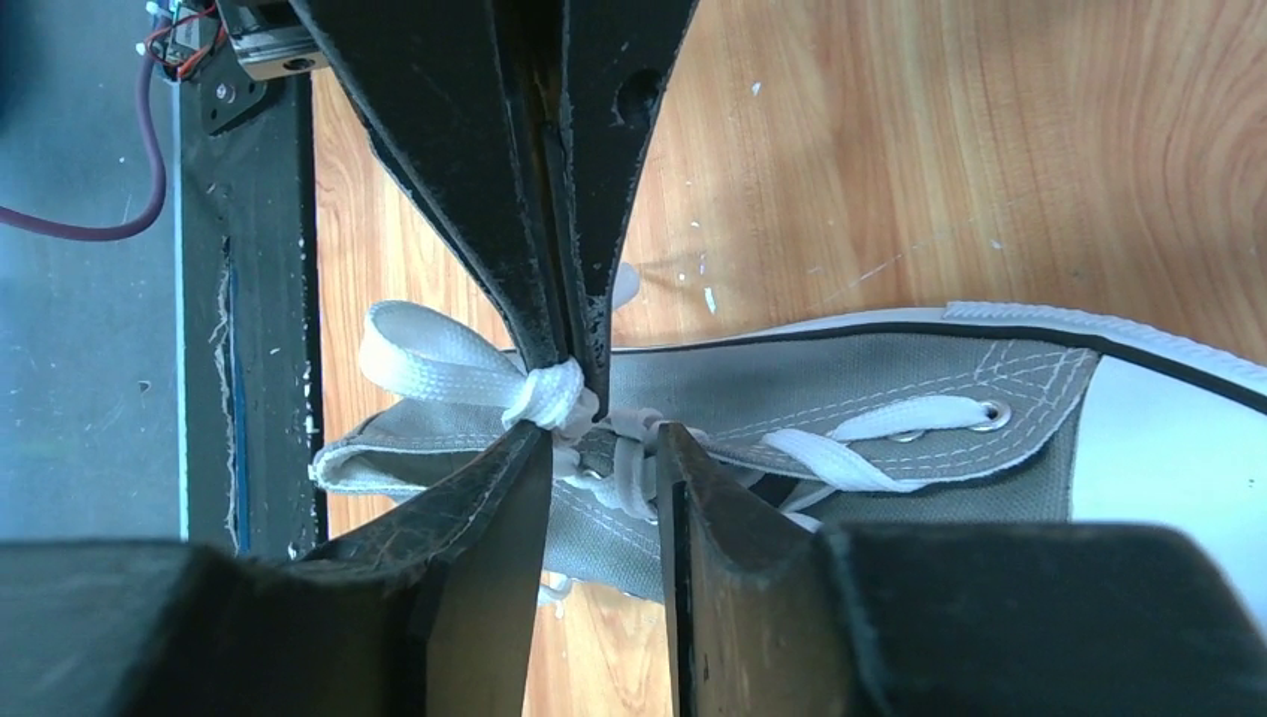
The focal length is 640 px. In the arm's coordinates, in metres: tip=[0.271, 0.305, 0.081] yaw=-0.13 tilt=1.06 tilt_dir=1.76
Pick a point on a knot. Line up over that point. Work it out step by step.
Knot: pixel (429, 359)
Spot straight below the gripper: (610, 432)
Offset right in the image ≈ -0.015 m
Offset up in the image ≈ 0.015 m
Image right, in the arm's axes = (cos(yaw), sin(yaw)) = (cos(-0.13), sin(-0.13)) = (0.992, -0.130)
Image up, in the arm's axes = (-sin(yaw), cos(yaw)) = (0.130, 0.992)
Move = offset right · image right + offset up · image up = -0.015 · (0.992, -0.130) + 0.015 · (0.130, 0.992) = (-0.013, 0.017) m
Goal = tip + move = (0.271, 0.305) + (-0.013, 0.017) = (0.258, 0.322) m
Length of the move = √((-0.013)² + 0.017²) = 0.021 m
Lined up before the move (within 0.02 m)? 0.021 ≥ 0.02, so no
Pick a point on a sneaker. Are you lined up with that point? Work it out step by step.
Sneaker: pixel (965, 411)
Spot straight below the gripper: (610, 432)
Offset right in the image ≈ 0.075 m
Offset up in the image ≈ 0.005 m
Image right, in the arm's axes = (cos(yaw), sin(yaw)) = (cos(-0.13), sin(-0.13)) = (0.992, -0.130)
Image up, in the arm's axes = (-sin(yaw), cos(yaw)) = (0.130, 0.992)
Move = offset right · image right + offset up · image up = 0.075 · (0.992, -0.130) + 0.005 · (0.130, 0.992) = (0.075, -0.005) m
Goal = tip + move = (0.271, 0.305) + (0.075, -0.005) = (0.346, 0.300) m
Length of the move = √(0.075² + (-0.005)²) = 0.075 m
Lined up (within 0.02 m)? 0.075 ≥ 0.02, so no
